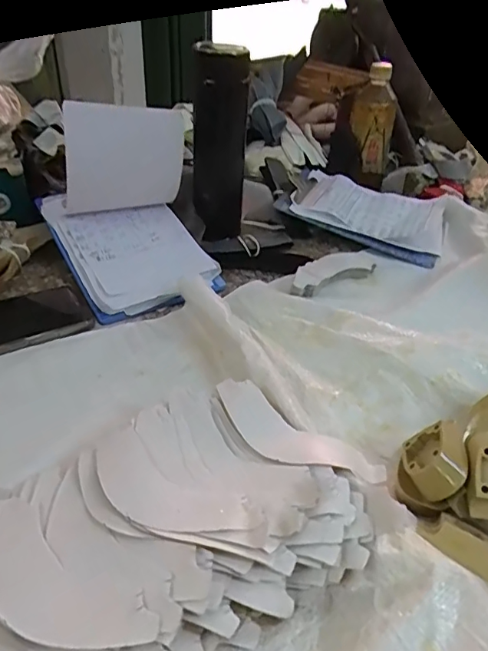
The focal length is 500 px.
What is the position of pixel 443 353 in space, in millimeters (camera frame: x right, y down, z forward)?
(179, 25, 451)

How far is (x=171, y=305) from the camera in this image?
535mm

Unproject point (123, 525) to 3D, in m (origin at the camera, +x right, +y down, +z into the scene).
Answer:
(-0.069, 0.115, 0.288)

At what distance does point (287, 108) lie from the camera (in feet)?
2.858

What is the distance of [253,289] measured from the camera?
1.860 feet

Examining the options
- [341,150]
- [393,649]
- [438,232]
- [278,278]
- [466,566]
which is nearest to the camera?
[393,649]

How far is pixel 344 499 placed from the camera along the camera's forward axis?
0.306m

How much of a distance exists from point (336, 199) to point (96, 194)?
0.334 m

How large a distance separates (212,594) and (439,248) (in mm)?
545

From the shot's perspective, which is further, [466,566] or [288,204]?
[288,204]

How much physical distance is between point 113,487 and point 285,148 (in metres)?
0.647

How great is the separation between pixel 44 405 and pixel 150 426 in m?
0.118

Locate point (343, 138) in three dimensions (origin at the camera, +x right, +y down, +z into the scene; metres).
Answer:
(0.167, -0.314, 0.843)

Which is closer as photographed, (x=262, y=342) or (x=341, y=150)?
(x=262, y=342)

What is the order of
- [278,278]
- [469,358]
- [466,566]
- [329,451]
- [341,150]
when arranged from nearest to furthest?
[466,566] → [329,451] → [469,358] → [278,278] → [341,150]

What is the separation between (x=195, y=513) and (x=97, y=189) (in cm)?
46.9

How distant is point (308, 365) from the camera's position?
0.460 meters

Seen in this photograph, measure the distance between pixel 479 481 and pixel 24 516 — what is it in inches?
11.19

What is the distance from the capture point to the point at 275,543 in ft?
0.926

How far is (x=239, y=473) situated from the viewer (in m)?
0.320

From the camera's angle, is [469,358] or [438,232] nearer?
[469,358]

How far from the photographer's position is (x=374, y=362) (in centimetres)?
44.8

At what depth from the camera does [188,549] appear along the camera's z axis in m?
0.273
